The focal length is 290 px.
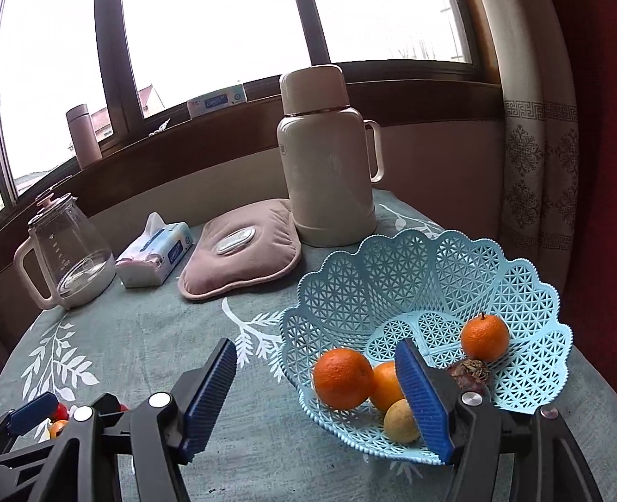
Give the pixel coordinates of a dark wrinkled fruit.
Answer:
(472, 372)

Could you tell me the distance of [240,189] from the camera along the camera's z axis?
0.604m

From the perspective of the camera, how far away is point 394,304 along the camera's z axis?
0.837 ft

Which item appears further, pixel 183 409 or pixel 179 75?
pixel 179 75

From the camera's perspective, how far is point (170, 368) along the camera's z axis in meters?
0.243

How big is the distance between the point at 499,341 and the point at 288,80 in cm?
35.8

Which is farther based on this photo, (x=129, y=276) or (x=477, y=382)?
(x=129, y=276)

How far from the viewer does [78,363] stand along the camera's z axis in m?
0.258

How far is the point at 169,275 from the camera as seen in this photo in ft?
1.350

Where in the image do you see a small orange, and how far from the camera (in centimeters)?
[485,337], 16.8 centimeters

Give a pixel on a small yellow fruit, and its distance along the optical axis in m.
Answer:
(398,420), 0.126 m

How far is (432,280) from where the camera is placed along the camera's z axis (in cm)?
25.4

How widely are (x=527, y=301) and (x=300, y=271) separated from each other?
9.72 inches

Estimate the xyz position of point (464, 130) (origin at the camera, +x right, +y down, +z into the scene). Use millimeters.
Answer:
(423, -338, 649)

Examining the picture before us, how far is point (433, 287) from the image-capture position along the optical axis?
25.2 centimetres

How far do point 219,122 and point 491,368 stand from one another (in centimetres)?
60.4

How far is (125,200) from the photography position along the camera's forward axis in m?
0.552

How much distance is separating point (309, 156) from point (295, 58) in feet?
1.603

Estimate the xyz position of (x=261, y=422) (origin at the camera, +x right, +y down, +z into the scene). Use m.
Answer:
(-0.036, 0.126, 0.181)

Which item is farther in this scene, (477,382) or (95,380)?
(95,380)
